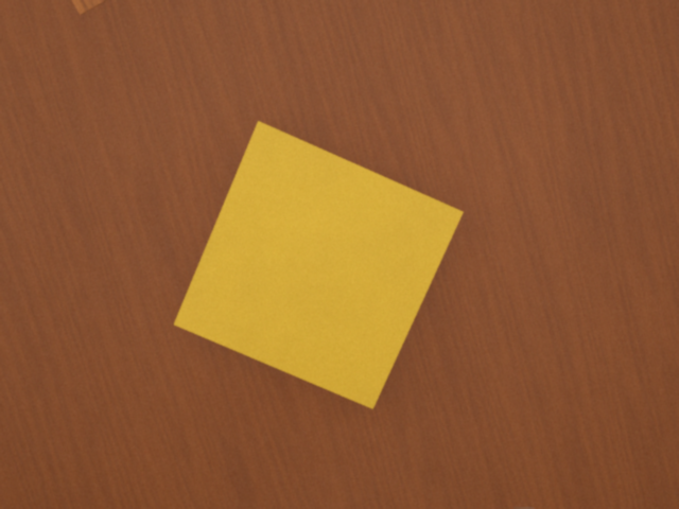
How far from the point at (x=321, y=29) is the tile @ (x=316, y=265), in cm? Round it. 10 cm
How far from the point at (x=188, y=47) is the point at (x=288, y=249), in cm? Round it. 9 cm
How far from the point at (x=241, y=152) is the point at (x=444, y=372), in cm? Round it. 13 cm
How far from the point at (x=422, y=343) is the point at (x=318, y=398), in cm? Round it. 5 cm
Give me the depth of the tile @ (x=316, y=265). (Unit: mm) 218 mm
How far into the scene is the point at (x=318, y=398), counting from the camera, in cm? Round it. 23 cm
